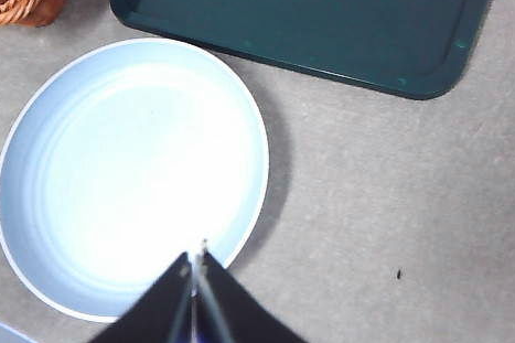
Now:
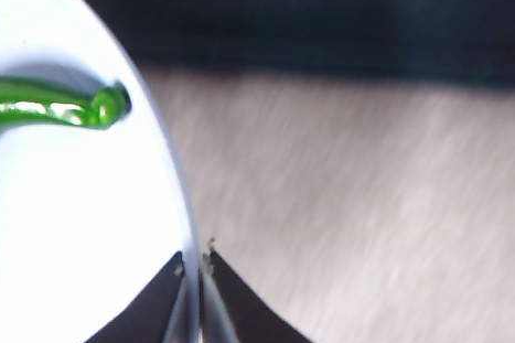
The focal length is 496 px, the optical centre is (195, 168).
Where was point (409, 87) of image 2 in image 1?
[361, 85]
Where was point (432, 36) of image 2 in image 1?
[380, 59]
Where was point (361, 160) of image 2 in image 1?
[324, 122]
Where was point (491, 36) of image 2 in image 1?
[411, 65]
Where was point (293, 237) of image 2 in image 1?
[269, 163]
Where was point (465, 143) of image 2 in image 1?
[387, 121]
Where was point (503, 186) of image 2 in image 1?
[403, 148]
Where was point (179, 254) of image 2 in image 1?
on the gripper
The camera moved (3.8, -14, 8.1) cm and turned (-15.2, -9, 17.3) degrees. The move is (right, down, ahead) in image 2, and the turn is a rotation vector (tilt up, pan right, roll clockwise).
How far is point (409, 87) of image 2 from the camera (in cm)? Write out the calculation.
In image 1: (361, 85)
Lens distortion: small
Without the rotation = (361, 85) rotated by (15.2, 9, -17.3) degrees = (414, -139)
Disparity in y = -139 - 87 = -226 px
Pixels from centre = -139 - 168 = -307 px
Depth = (focal length * move down - pixels from centre * move ahead) / disparity = (496 * (-14) - (-307) * 8.1) / (-226) = (-6944 - (-2486.7)) / (-226) = -4457.3 / (-226) = 19.7 cm
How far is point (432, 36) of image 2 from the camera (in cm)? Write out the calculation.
In image 1: (380, 59)
Lens distortion: small
Without the rotation = (380, 59) rotated by (15.2, 9, -17.3) degrees = (431, -181)
Disparity in y = -181 - 36 = -217 px
Pixels from centre = -181 - 168 = -349 px
Depth = (focal length * move down - pixels from centre * move ahead) / disparity = (496 * (-14) - (-349) * 8.1) / (-217) = (-6944 - (-2826.9)) / (-217) = -4117.1 / (-217) = 19.0 cm
